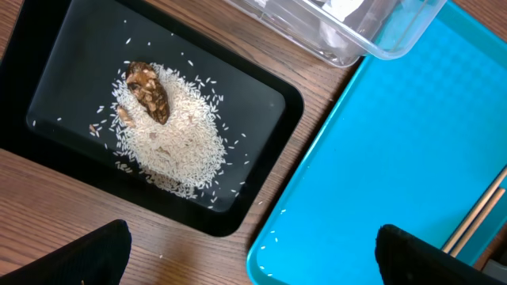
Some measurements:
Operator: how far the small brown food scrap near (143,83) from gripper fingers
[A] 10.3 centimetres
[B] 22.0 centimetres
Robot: B
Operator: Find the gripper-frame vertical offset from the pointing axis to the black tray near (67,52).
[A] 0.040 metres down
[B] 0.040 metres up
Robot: B
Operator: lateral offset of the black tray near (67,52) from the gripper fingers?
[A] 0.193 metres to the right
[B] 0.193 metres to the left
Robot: B
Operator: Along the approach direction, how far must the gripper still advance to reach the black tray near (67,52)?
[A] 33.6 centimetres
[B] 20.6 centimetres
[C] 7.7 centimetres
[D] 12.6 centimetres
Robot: B
